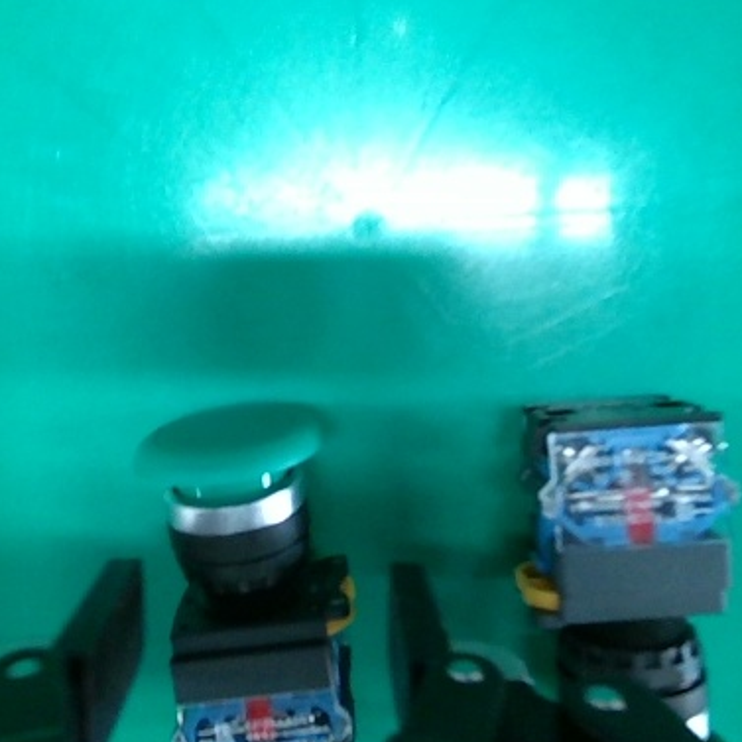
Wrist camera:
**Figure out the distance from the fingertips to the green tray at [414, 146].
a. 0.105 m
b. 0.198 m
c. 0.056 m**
a.

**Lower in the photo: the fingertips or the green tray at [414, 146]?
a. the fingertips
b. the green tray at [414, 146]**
a.

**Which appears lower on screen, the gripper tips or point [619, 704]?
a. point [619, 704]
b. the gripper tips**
a.

